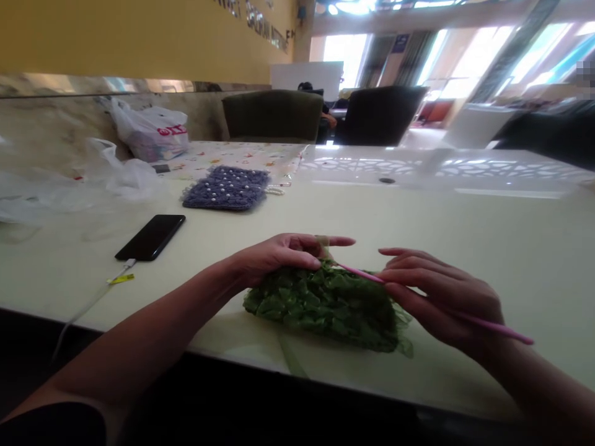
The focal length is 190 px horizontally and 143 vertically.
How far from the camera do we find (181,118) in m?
0.871

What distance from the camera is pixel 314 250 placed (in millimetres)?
254

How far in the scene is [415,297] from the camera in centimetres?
17.3

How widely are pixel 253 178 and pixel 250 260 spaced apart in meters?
0.496

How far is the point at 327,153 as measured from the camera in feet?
19.095

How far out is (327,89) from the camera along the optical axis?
9.095 ft

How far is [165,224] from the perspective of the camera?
0.413 metres

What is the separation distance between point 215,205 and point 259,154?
0.598 meters

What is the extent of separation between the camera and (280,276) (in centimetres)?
21.1

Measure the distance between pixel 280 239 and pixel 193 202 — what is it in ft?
1.293

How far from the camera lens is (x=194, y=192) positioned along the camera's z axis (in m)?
0.515

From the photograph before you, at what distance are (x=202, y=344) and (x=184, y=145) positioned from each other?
1.088 meters

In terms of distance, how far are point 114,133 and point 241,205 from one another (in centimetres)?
80.2

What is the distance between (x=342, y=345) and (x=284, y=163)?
820 millimetres

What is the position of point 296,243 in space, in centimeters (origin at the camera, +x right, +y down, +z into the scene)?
(-0.2, 3.4, 23.9)

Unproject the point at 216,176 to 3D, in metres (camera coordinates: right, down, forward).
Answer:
(-0.265, -0.200, 0.608)

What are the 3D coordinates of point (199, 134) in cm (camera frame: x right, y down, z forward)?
(-71.8, -85.6, 135.2)

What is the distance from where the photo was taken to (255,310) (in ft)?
0.698
